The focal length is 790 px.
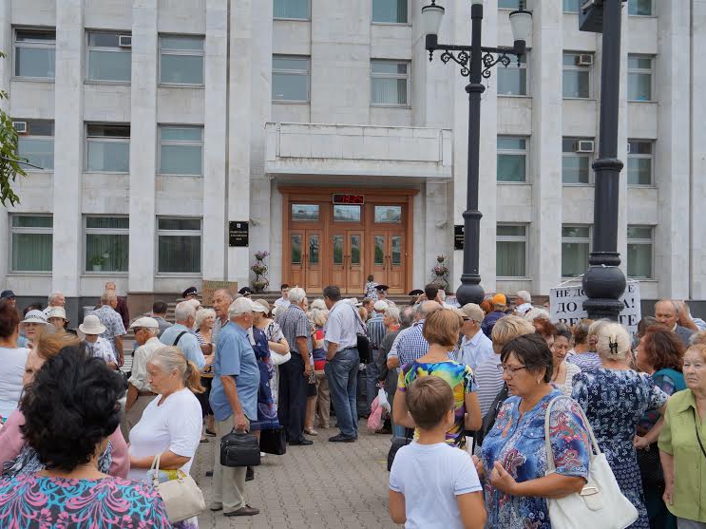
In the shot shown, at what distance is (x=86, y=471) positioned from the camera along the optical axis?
2.60 meters

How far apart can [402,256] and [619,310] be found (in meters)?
21.8

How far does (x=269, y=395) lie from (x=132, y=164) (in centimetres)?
2014

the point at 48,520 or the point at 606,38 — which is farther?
the point at 606,38

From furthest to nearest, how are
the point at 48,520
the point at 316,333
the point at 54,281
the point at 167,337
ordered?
the point at 54,281 > the point at 316,333 > the point at 167,337 > the point at 48,520

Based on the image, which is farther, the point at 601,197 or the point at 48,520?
the point at 601,197

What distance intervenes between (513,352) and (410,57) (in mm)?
26775

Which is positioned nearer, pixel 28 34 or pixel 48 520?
pixel 48 520

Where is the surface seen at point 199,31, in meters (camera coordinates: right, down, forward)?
(-5.39, -8.15, 27.71)

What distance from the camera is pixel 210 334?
10.9 m

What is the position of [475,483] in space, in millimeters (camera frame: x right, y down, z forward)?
(575, 1030, 3726)

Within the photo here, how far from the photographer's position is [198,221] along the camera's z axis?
28.0 metres

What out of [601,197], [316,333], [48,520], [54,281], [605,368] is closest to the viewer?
[48,520]

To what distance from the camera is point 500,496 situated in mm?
4128

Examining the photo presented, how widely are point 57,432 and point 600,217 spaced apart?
19.7 feet

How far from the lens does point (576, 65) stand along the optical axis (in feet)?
101

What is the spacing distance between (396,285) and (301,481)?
65.2 ft

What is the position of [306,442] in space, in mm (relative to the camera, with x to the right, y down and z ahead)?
(-679, 2590, 11549)

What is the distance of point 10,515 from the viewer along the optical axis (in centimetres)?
253

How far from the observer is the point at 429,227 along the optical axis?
2885 centimetres

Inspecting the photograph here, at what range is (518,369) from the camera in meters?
4.05

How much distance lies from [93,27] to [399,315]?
1981cm

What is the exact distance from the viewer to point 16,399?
624 centimetres
